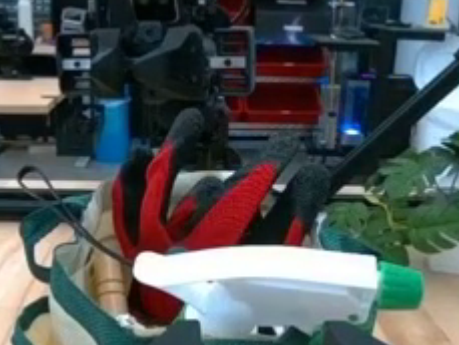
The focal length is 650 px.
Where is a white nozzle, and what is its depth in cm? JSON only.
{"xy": [265, 285], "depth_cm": 20.6}
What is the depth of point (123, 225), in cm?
32.1
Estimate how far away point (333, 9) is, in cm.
413.3
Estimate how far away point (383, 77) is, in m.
3.872
